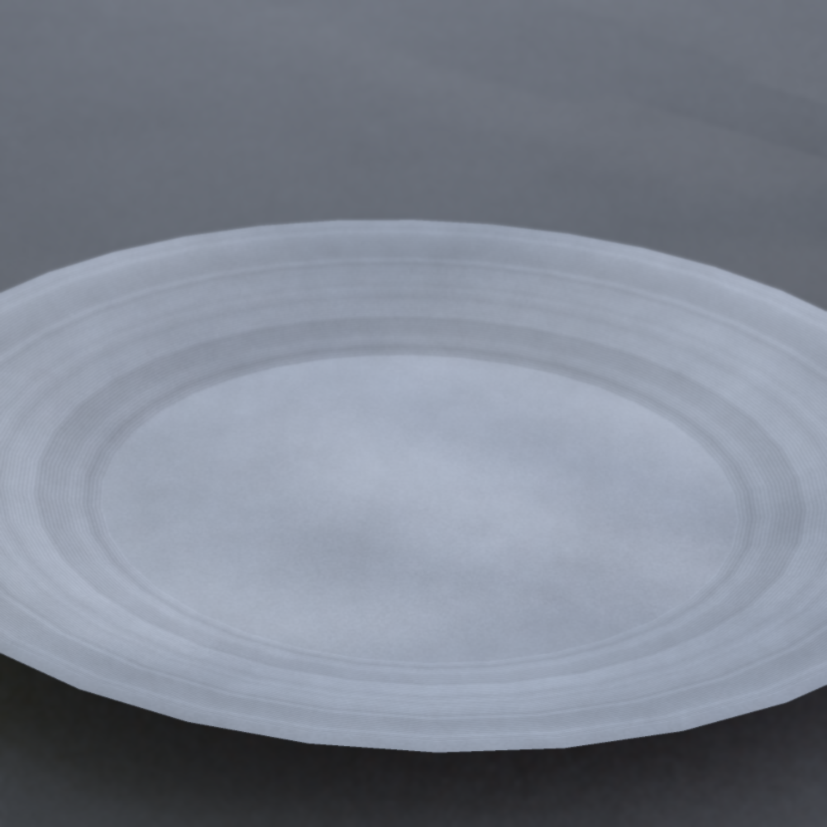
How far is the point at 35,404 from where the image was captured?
18.53 inches

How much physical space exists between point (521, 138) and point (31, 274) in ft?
0.651

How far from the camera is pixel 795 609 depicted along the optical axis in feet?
1.306

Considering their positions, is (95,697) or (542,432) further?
(542,432)

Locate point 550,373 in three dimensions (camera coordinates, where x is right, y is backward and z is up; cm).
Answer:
(3.5, -51.2, 1.0)

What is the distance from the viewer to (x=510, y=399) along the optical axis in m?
0.498

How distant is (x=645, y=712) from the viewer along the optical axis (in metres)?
0.353

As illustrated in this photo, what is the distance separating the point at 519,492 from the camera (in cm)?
45.5

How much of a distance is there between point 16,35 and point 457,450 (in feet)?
1.264

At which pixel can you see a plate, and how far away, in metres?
[415, 485], 0.456 metres

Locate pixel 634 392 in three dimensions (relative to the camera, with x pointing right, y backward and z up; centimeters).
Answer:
(5.5, -50.2, 0.5)

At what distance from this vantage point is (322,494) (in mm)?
451

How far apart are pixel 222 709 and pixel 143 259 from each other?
20.7 cm

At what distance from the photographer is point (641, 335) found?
519mm

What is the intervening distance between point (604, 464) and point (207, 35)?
383 mm

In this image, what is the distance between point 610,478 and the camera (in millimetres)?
462

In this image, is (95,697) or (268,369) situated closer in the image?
(95,697)

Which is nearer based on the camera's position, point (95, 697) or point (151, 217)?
point (95, 697)
